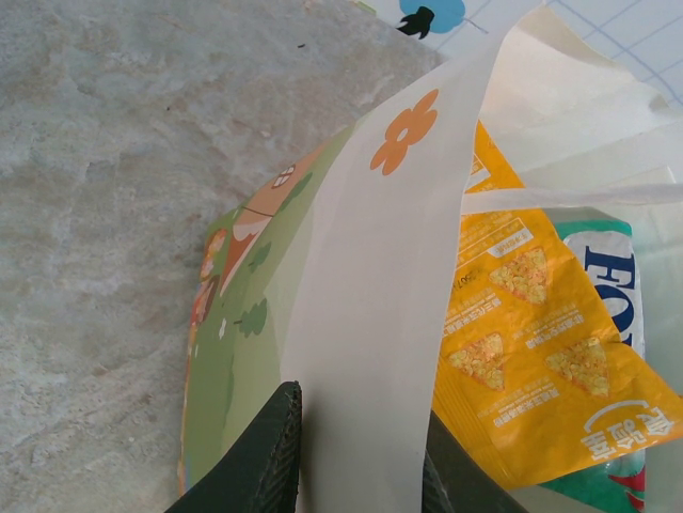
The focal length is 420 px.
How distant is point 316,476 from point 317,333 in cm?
3.1

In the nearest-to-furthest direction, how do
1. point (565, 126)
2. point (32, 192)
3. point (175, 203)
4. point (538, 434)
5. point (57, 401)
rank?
point (538, 434) → point (565, 126) → point (57, 401) → point (32, 192) → point (175, 203)

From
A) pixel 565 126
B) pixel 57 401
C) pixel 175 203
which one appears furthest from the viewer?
pixel 175 203

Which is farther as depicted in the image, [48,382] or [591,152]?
[48,382]

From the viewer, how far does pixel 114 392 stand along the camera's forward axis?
27.0 centimetres

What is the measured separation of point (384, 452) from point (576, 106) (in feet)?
0.506

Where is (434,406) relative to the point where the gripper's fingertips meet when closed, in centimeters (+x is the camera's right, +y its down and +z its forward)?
(3.4, 2.3, 6.1)

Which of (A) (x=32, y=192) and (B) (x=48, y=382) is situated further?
(A) (x=32, y=192)

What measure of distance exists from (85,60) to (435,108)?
0.327 meters

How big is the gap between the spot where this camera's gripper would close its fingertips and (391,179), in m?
0.053

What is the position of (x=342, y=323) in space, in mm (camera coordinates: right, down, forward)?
(0, 14, 92)

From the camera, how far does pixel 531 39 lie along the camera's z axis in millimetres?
119

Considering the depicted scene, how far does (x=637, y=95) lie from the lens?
0.155m

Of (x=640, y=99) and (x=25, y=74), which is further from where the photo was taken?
(x=25, y=74)

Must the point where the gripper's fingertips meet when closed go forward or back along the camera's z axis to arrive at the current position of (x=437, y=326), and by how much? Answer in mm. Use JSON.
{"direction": "back", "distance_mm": 26}

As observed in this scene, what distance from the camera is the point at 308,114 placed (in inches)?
15.91

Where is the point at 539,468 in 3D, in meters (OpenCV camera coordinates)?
(0.069, 0.072, 0.143)

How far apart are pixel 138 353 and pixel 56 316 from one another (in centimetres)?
5.5

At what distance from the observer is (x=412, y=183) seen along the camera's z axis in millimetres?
92

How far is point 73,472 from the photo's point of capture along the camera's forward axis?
0.250 metres

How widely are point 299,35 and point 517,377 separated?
1.306 feet

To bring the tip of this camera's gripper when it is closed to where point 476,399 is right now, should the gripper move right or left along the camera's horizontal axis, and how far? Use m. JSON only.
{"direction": "right", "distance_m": 0.049}

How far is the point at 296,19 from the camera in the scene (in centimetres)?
42.8

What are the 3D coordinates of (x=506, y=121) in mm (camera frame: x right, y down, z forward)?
(67, -55, 167)

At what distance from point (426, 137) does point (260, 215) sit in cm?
14.4

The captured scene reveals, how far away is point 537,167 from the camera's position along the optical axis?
0.193m

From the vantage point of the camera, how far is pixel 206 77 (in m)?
0.361
